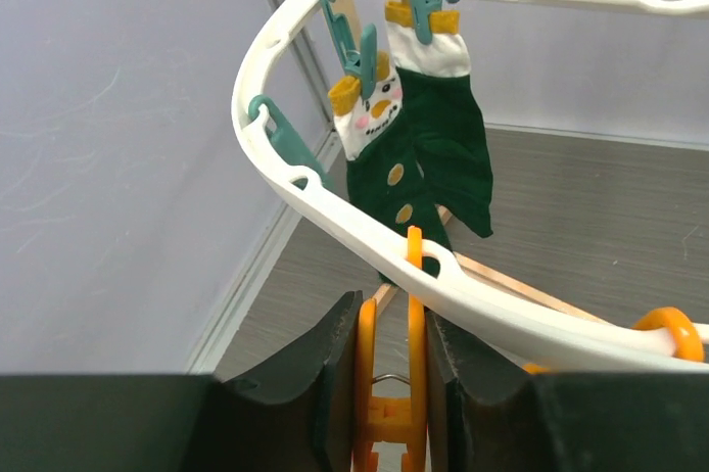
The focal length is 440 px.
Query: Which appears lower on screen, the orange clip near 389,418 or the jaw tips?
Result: The orange clip near 389,418
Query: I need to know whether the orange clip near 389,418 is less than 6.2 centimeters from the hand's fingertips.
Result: Yes
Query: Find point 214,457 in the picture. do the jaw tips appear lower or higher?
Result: Higher
